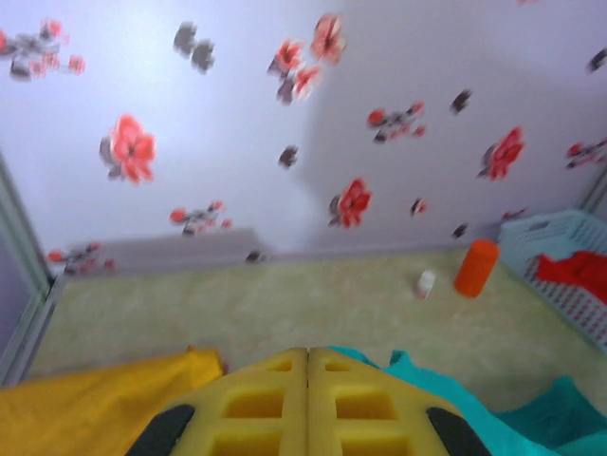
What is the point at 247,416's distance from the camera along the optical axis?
0.237 ft

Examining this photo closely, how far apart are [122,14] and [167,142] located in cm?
18.7

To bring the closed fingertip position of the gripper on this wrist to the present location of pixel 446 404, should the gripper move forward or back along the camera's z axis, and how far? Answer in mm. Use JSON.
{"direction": "back", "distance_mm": 31}

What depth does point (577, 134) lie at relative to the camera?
0.778m

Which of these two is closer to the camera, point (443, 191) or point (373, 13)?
point (373, 13)

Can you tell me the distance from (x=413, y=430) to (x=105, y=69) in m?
0.622

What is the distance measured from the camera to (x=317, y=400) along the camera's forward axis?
6.5 cm

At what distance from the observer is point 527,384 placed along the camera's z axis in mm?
591

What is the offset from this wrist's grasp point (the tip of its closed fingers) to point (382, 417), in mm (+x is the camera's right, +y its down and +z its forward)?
(14, 6, -25)

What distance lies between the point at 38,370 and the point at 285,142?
51.9 cm

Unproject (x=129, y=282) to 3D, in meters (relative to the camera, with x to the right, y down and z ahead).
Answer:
(-0.326, 0.103, 0.693)

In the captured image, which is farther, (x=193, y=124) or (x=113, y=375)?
(x=193, y=124)

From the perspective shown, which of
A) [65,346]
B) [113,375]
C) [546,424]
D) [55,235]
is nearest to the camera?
[113,375]

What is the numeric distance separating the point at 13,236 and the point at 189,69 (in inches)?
16.41

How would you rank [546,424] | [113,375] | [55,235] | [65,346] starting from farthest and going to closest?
[55,235]
[65,346]
[546,424]
[113,375]

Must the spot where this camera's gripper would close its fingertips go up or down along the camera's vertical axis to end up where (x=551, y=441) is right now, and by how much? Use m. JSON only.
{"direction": "down", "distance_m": 0.258}

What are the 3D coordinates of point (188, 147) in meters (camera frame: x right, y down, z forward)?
(-0.195, -0.135, 0.628)

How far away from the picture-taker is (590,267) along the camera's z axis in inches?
30.72

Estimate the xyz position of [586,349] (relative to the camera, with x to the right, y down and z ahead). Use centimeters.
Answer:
(50.4, 21.6, 65.7)

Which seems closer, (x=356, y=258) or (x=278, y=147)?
(x=278, y=147)

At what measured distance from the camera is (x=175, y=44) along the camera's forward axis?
535 millimetres

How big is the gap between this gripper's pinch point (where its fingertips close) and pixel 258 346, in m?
0.543

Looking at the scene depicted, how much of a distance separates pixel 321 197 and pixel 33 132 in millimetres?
491

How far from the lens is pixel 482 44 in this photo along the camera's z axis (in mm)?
627

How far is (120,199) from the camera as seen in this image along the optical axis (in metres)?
0.657

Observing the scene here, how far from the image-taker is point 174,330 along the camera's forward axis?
61.9 cm

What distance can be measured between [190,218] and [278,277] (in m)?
0.204
